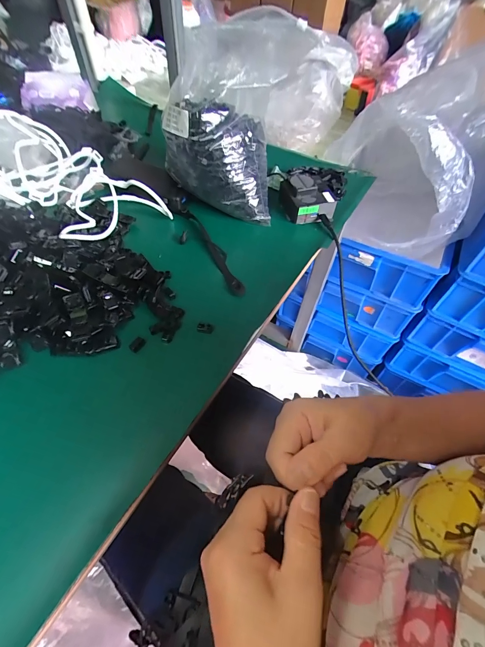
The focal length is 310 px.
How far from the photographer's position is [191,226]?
1.597 feet

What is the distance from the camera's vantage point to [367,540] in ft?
0.891

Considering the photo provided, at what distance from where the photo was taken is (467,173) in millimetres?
554

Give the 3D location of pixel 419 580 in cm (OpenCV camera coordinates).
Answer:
(12.0, 17.4, 20.9)

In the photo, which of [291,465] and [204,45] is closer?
[291,465]

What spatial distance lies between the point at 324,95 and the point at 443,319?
2.264 feet

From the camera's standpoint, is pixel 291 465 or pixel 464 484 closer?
pixel 291 465

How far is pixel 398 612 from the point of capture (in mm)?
209

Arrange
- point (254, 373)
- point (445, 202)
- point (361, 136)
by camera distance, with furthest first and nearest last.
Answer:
point (254, 373), point (361, 136), point (445, 202)

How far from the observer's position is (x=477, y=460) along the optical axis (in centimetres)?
26.0

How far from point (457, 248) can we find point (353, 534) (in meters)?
0.735

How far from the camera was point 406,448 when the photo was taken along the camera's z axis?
27.8 cm

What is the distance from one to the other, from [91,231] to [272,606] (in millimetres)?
481

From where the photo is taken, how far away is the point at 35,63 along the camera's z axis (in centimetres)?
80.9

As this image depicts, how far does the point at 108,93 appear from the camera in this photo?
2.732 ft

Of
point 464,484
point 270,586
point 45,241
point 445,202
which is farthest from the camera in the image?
point 445,202

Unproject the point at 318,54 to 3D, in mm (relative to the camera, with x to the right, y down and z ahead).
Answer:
(200, -711, 814)

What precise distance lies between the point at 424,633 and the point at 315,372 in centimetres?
81.9

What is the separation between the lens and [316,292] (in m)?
0.931

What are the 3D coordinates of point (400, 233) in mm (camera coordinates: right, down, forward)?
(536, -305, 1048)

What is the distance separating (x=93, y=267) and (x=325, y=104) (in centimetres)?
84.2

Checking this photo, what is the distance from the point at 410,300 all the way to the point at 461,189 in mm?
324

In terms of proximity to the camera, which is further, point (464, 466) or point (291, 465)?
point (464, 466)
